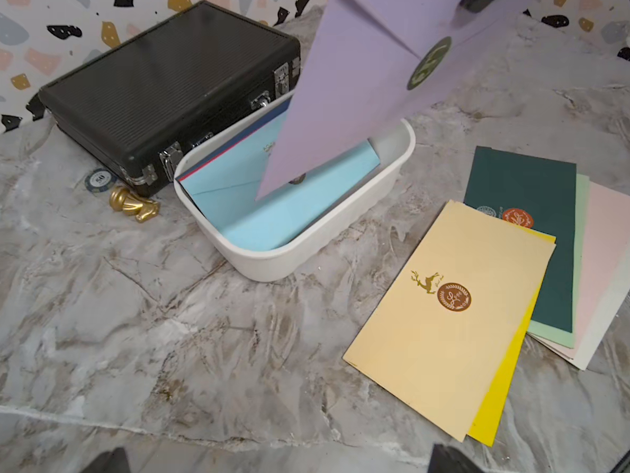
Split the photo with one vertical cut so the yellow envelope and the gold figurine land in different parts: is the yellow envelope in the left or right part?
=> right
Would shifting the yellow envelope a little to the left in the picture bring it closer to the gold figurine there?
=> yes
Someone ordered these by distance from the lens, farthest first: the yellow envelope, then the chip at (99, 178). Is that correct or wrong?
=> wrong
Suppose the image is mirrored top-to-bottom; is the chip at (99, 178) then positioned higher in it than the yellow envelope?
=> no
